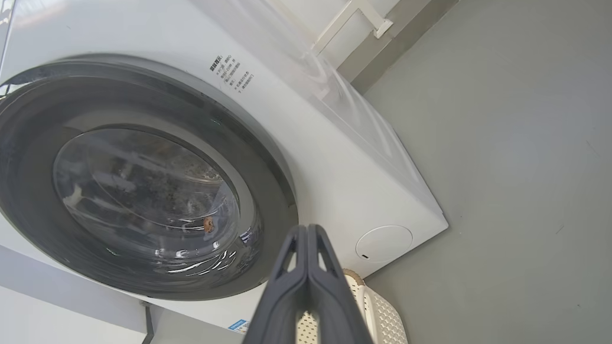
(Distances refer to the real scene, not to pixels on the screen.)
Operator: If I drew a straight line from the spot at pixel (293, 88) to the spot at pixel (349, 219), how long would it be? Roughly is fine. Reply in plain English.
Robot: I'd say 24 cm.
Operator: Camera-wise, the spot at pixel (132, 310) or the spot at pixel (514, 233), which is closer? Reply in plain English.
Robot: Going with the spot at pixel (514, 233).
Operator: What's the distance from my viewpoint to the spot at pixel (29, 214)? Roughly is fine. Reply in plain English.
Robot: The spot at pixel (29, 214) sits about 42 cm away.
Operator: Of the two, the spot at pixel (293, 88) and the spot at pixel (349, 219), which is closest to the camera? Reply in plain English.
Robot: The spot at pixel (293, 88), by the look of it.
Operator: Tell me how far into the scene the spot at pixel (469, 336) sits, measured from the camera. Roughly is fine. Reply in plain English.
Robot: Looks like 40 cm.
